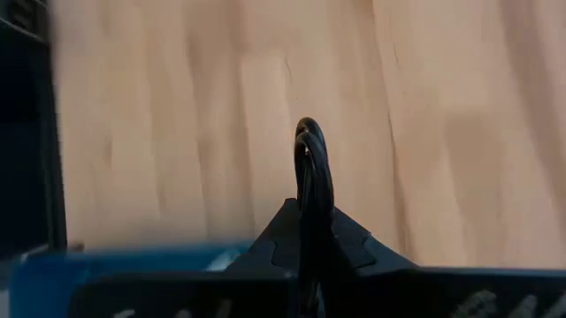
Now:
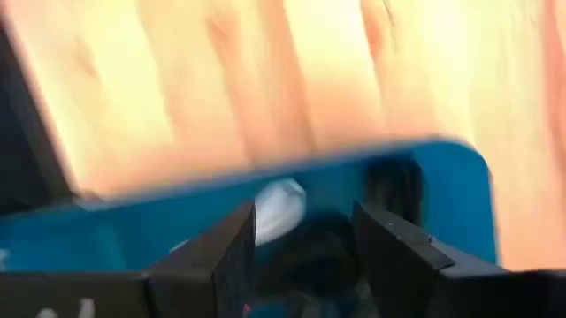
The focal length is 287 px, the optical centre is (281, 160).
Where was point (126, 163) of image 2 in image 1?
[118, 223]
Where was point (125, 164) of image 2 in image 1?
[116, 223]
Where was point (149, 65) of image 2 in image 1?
[152, 158]
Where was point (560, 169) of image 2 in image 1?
hidden
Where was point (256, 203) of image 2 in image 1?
[209, 263]
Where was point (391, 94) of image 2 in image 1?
hidden
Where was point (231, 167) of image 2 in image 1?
[195, 234]
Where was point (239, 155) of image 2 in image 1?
[202, 227]
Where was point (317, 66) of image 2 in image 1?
[261, 175]
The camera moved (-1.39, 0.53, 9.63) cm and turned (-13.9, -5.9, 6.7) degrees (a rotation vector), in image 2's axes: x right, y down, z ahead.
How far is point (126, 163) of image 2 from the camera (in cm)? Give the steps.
Match in image 1: (118, 223)
Lens distortion: small
Without the rotation = (118, 223) rotated by (13.9, 5.9, -6.7) degrees = (163, 167)
Disparity in x = 163 − 126 = 37 px
Pixels from centre = 163 − 281 = -118 px
Depth = (focal length × move right − pixels from centre × move ahead) / disparity = (287 × (-1.39) − (-118) × 9.63) / 37 = (-398.93 − (-1136.34)) / 37 = 737.41 / 37 = 19.9 cm
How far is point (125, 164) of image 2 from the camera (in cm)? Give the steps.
Match in image 1: (116, 223)
Lens distortion: small
Without the rotation = (116, 223) rotated by (13.9, 5.9, -6.7) degrees = (161, 167)
Disparity in x = 161 − 125 = 36 px
Pixels from centre = 161 − 281 = -120 px
Depth = (focal length × move right − pixels from centre × move ahead) / disparity = (287 × (-1.39) − (-120) × 9.63) / 36 = (-398.93 − (-1155.6)) / 36 = 756.67 / 36 = 21.0 cm
